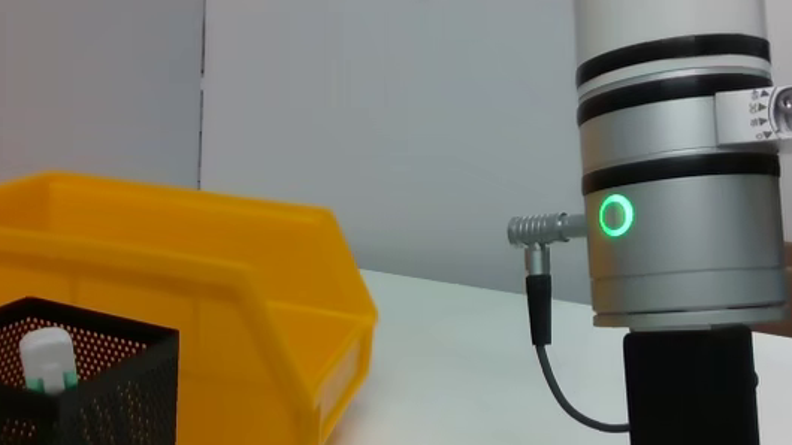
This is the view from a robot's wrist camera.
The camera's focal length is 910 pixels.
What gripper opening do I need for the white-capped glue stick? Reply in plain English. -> I'd put it at 15 mm.
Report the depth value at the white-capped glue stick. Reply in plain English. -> Depth: 281 mm.
